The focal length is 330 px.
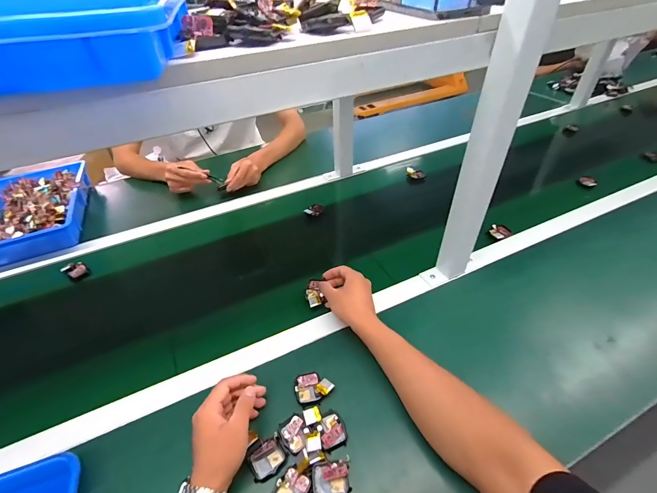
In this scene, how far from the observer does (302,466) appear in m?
0.397

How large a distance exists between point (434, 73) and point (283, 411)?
52.2 centimetres

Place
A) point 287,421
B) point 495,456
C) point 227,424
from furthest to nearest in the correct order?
point 287,421 > point 227,424 > point 495,456

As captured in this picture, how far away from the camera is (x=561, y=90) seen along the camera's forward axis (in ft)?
3.984

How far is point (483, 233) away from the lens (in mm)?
711

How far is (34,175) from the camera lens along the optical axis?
2.803 feet

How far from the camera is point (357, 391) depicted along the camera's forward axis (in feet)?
1.522

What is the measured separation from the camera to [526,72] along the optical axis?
394 millimetres

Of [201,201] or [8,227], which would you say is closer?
[8,227]

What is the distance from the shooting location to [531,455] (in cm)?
34.3

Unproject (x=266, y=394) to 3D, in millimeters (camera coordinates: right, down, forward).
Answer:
(-90, 213, 470)

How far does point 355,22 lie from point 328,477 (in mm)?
507

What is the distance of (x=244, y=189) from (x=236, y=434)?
0.621m

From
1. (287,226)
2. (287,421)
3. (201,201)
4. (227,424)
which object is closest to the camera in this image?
(227,424)

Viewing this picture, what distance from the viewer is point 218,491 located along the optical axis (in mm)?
355

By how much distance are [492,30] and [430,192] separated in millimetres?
555

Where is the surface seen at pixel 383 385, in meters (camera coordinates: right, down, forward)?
(0.078, 0.196, 0.463)

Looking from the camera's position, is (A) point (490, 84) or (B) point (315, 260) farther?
(B) point (315, 260)

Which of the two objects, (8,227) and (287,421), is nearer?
(287,421)

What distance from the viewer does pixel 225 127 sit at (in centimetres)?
103.6

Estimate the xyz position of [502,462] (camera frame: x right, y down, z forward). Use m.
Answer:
(0.181, 0.225, 0.346)

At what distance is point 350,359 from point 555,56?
1.715m

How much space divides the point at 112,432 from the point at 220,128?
866 mm
